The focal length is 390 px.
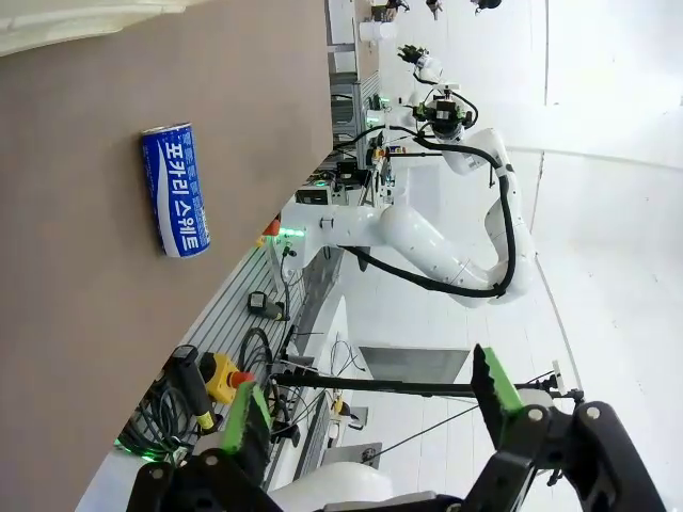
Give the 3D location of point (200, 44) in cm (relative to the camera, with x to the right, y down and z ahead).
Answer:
(-17.4, -26.8, 40.1)

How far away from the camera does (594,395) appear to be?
246.3 cm

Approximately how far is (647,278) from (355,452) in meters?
3.93

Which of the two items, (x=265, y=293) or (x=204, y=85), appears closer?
(x=204, y=85)

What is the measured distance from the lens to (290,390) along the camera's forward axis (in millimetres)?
1003

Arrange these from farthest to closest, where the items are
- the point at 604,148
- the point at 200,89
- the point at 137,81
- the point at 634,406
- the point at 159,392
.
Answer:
the point at 604,148 > the point at 634,406 > the point at 159,392 > the point at 200,89 > the point at 137,81

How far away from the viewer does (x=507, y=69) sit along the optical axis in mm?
3255

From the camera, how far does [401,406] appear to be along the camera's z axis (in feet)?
8.91

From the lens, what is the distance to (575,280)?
11.620 feet

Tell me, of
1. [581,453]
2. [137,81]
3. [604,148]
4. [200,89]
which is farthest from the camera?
[604,148]

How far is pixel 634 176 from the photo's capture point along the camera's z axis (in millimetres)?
3336

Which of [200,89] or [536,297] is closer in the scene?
[200,89]

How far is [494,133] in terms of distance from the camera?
96.7 centimetres

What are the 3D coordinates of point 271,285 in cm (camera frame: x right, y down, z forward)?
(-19.3, 6.4, 105.8)

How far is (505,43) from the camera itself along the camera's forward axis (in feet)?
10.22

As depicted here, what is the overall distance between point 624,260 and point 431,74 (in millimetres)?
3250

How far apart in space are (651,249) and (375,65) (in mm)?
3920

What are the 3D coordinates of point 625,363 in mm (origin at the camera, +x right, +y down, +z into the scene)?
(2433, 864, 2590)

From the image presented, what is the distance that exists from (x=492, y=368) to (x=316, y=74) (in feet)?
2.99

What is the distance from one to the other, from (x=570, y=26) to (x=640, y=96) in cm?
105.6

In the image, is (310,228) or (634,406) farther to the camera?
(634,406)

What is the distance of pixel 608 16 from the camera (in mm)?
2574

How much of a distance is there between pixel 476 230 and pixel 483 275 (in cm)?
349.0
